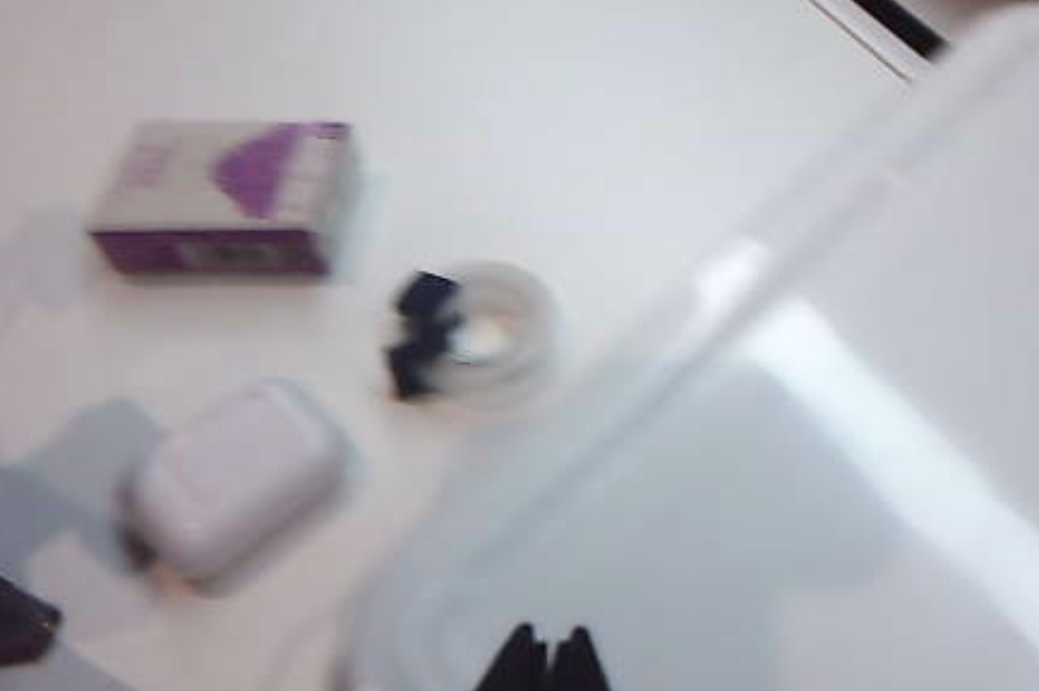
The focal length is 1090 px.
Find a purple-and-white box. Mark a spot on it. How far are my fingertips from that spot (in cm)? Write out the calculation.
Where the fingertips would meet: at (554, 673), depth ≈ 9.6 cm
Purple-and-white box: at (207, 197), depth ≈ 36.4 cm
Ahead = object depth - fingertip depth = 36.4 - 9.6 = 26.8 cm
Right of the fingertips ≈ -14.0 cm
Down from the fingertips ≈ -5.4 cm
Total distance = √(ahead² + right² + down²) = √(26.8² + (-14.0)² + (-5.4)²) = 30.7 cm
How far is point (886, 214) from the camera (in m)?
0.351
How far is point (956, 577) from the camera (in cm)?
27.9
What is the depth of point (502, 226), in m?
0.389
